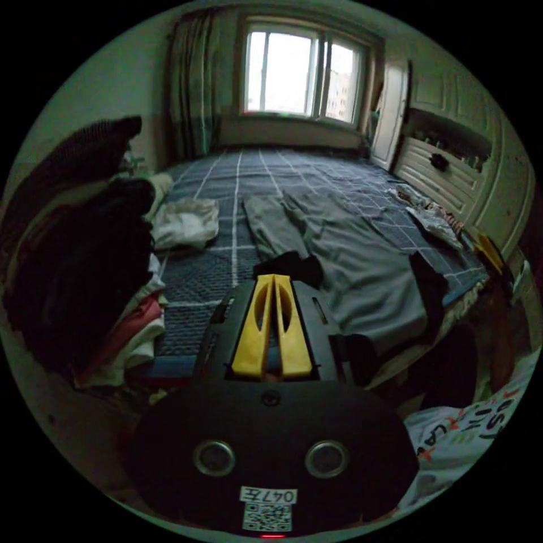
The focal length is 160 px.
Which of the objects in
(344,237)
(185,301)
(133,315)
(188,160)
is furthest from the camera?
(188,160)

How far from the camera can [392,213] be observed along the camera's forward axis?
753 millimetres

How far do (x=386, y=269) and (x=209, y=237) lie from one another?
55.4 cm

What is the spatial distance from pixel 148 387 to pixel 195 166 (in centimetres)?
147.3

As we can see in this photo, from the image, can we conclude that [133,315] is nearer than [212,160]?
Yes

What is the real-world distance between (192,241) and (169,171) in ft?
4.027

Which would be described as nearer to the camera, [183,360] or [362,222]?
[183,360]

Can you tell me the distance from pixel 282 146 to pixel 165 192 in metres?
1.731

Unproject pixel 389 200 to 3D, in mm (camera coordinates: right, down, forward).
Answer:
(825, -537, 882)

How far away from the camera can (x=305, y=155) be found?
1.456 metres

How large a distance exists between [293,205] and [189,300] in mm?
529

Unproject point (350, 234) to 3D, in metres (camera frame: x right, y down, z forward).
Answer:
(0.284, -0.152, 0.534)

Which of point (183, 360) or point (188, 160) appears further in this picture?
point (188, 160)

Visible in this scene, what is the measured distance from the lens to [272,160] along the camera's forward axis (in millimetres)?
1179

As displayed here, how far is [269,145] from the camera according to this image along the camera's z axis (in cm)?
162.1

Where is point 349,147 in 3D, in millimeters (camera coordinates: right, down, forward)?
(1127, -1913, 1748)

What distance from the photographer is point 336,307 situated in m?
0.343

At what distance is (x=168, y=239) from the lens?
1.304ft

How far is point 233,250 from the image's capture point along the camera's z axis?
0.435 m

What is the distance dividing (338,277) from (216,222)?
405 mm

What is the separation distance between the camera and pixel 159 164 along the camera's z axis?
3.464 feet

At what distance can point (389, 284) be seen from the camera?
1.297 feet

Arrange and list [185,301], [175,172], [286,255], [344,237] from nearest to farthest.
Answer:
[185,301] < [286,255] < [344,237] < [175,172]
